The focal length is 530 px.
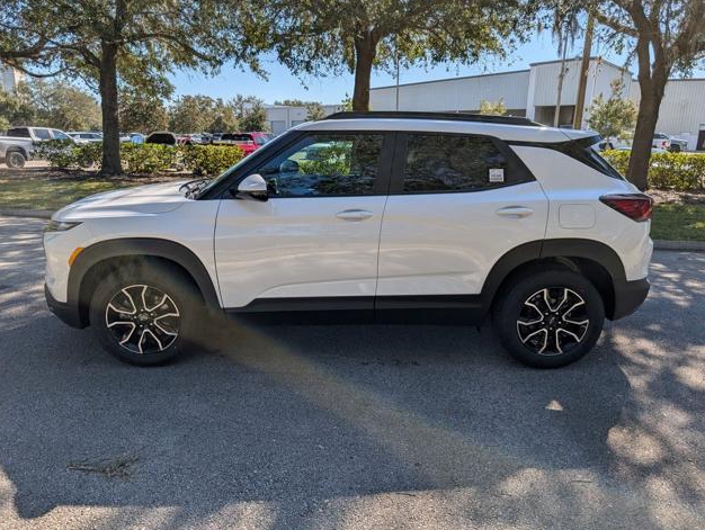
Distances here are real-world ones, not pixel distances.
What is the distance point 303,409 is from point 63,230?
2087 mm

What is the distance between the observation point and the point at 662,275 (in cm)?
670

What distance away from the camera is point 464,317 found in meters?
3.88

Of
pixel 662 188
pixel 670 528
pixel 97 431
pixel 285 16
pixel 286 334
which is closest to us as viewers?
pixel 670 528

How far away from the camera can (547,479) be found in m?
2.75

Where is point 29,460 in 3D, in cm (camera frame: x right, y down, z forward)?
(-172, 104, 282)

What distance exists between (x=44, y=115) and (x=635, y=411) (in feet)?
273

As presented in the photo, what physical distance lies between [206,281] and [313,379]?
102cm

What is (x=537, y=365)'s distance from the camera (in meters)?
3.95

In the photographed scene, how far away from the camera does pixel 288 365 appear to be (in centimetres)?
402

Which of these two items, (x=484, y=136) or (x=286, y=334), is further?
(x=286, y=334)

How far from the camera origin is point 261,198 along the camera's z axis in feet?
11.9

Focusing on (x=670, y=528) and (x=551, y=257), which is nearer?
(x=670, y=528)

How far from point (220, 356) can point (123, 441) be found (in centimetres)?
119

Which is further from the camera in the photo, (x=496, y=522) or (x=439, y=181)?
(x=439, y=181)

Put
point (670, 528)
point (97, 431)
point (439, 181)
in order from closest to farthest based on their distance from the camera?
point (670, 528)
point (97, 431)
point (439, 181)

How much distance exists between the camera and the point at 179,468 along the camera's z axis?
2.78 meters

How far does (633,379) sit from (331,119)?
291 cm

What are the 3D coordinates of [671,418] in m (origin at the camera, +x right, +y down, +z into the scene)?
(2.02, 0.97, 3.35)

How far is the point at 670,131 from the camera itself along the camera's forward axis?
204 feet

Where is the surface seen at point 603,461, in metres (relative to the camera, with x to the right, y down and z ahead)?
(1.37, 1.08, 2.89)

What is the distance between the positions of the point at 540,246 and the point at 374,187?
4.07 ft

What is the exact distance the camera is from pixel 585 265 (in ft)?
13.0
